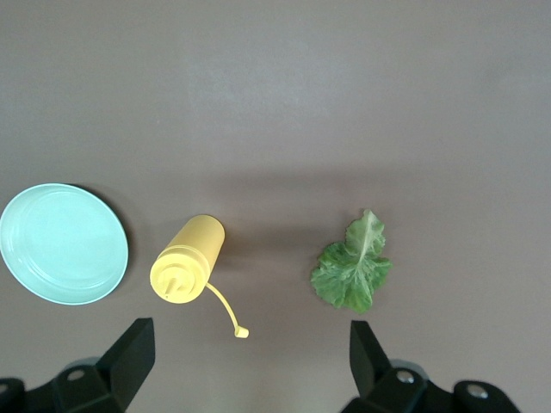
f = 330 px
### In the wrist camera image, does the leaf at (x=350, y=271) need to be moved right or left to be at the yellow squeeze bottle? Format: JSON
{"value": "left"}

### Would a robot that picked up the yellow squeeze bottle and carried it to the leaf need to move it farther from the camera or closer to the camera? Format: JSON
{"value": "farther"}

